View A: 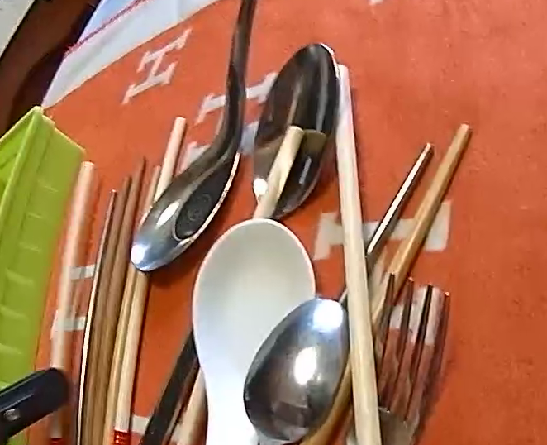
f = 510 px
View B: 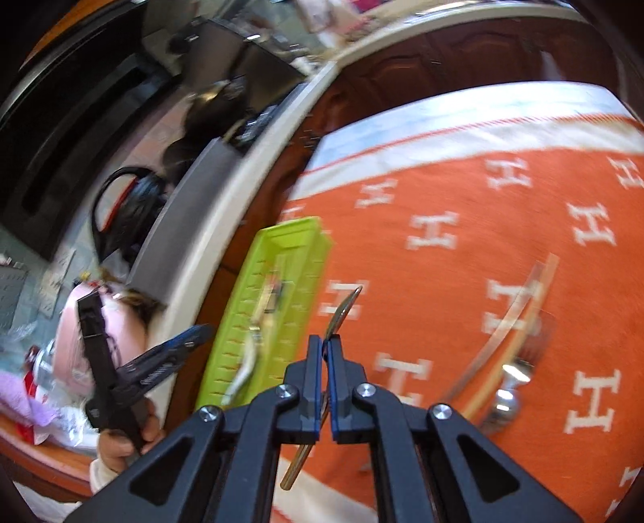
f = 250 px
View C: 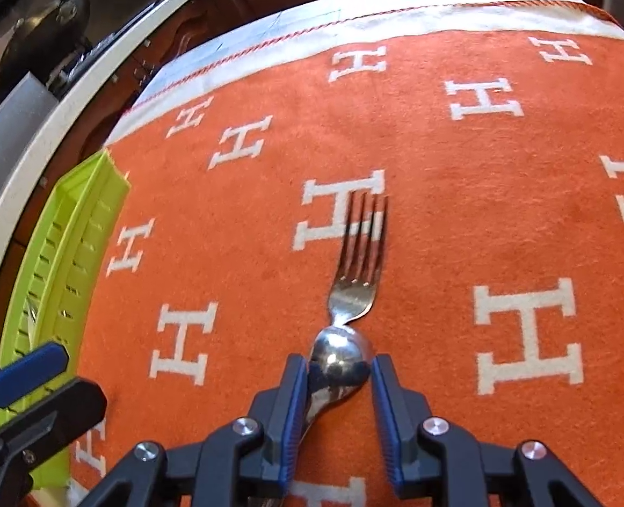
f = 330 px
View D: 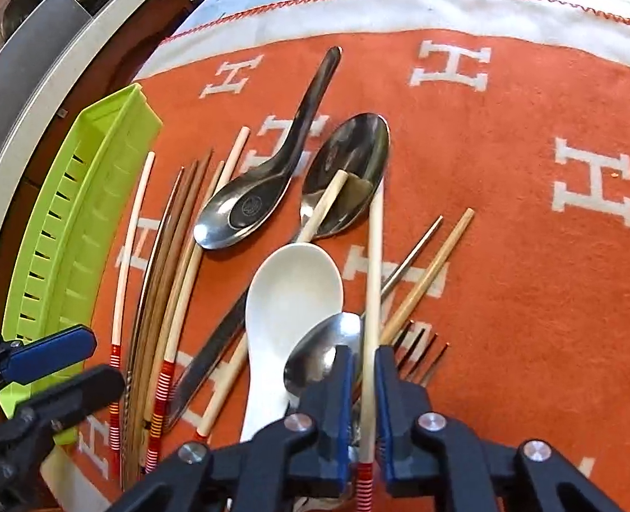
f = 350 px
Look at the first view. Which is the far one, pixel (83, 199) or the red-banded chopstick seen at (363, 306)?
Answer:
Pixel (83, 199)
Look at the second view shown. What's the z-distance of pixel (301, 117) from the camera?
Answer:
52.9 centimetres
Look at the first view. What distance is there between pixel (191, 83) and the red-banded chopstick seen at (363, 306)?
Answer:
18.1 centimetres
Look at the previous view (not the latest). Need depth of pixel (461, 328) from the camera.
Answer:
12.0 centimetres
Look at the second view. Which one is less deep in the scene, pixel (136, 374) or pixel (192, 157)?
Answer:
Pixel (136, 374)
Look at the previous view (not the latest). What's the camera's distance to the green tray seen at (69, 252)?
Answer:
21.2 centimetres
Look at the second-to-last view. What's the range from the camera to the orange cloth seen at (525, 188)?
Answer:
13.5 centimetres
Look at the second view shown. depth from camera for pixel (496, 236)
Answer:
18.2 centimetres
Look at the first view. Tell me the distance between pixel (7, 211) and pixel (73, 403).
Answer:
11.8 centimetres
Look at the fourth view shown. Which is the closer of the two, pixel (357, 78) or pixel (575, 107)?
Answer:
Pixel (575, 107)
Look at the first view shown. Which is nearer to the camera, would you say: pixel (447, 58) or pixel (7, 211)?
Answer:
Pixel (447, 58)
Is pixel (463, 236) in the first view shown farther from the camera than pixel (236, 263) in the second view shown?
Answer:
No
